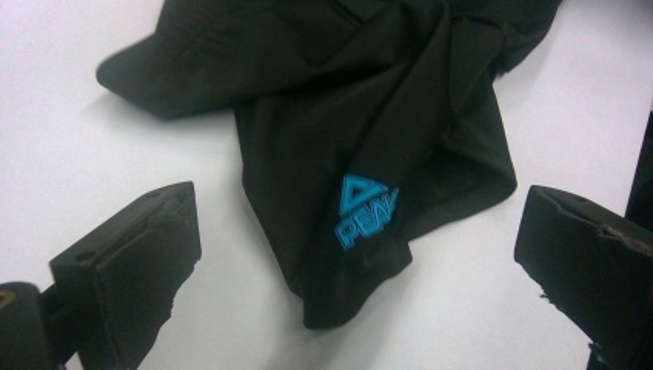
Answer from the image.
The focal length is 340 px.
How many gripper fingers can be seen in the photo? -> Two gripper fingers can be seen.
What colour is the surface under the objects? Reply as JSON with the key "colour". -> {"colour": "white"}
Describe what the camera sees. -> A crumpled piece of dark fabric with a blue triangle logo and lettering lies on a white surface. Dark gripper fingers reach in from the lower left and right, on either side of the fabric's lower end.
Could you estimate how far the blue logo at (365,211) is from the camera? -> The distance between the lens and the blue logo at (365,211) is 13.4 cm.
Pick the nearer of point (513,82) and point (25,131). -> The nearer to the camera, of point (513,82) and point (25,131), is point (25,131).
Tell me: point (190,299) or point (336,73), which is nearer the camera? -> Of point (336,73) and point (190,299), the one nearer the lens is point (190,299).
